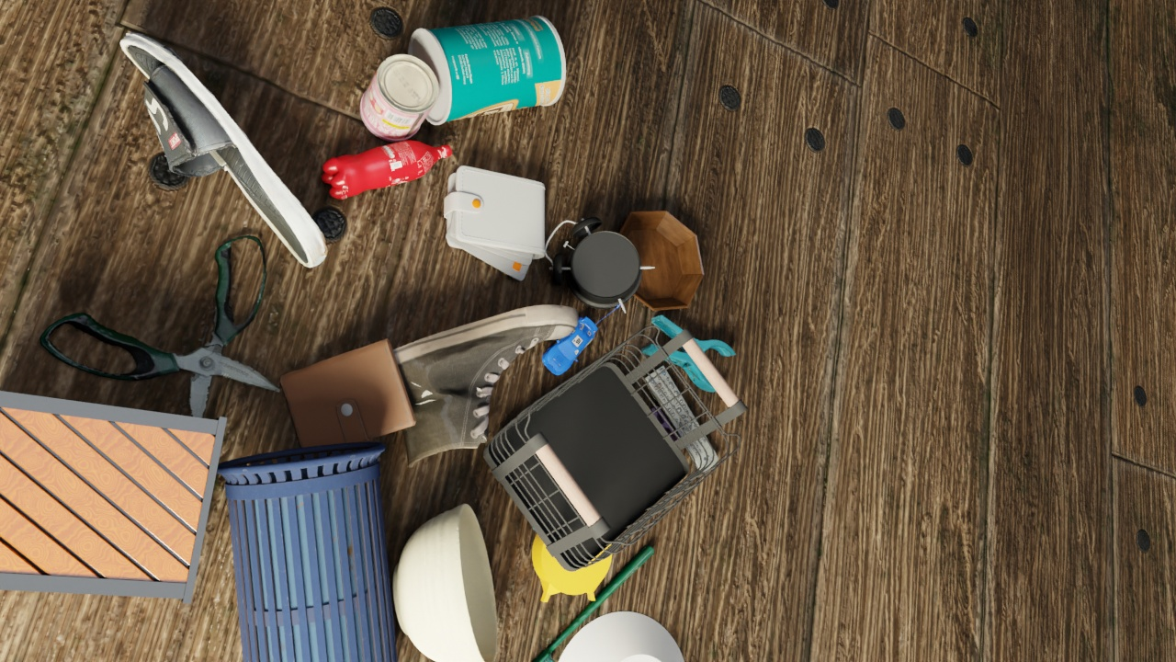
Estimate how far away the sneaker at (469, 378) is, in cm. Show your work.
Opposite edges: (401, 371), (578, 317)
True span across the line of sight ~ 19.2 cm
Span in the image = sqrt((578 - 401)**2 + (371 - 317)**2) = 185 px
Focal length ~ 840 px
Depth = focal length * true span / span in the image = 840 * 19.2 / 185 = 87.2 cm
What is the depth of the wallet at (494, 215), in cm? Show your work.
Opposite edges: (512, 175), (513, 278)
True span across the line of sight ~ 11.5 cm
Span in the image = sqrt((513 - 512)**2 + (278 - 175)**2) = 103 px
Depth = focal length * true span / span in the image = 840 * 11.5 / 103 = 93.8 cm
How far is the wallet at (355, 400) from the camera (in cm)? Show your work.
Opposite edges: (291, 418), (403, 380)
True span across the line of sight ~ 11.2 cm
Span in the image = sqrt((403 - 291)**2 + (418 - 380)**2) = 118 px
Depth = focal length * true span / span in the image = 840 * 11.2 / 118 = 79.7 cm
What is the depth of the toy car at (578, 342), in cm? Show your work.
Opposite edges: (550, 373), (618, 305)
True span across the line of sight ~ 10.8 cm
Span in the image = sqrt((618 - 550)**2 + (373 - 305)**2) = 96 px
Depth = focal length * true span / span in the image = 840 * 10.8 / 96 = 94.5 cm
